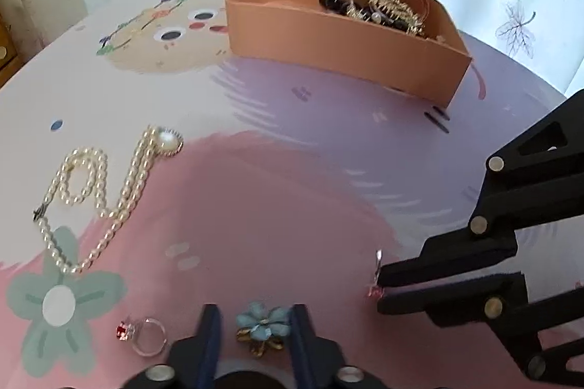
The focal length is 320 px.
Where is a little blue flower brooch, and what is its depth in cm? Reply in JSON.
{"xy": [264, 328], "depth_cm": 12.1}
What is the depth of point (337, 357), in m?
0.088
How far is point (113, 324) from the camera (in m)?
0.130
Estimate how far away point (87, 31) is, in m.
0.259
